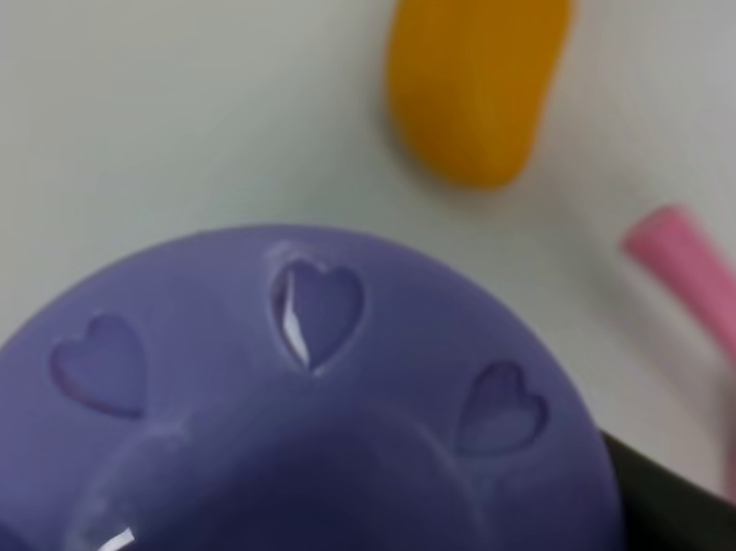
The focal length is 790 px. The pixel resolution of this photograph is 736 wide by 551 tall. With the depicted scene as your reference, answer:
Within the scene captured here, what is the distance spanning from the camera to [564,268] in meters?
0.267

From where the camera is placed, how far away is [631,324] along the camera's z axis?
0.857 feet

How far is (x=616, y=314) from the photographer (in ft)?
0.860

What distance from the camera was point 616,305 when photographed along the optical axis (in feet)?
0.862

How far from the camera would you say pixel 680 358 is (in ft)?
0.847
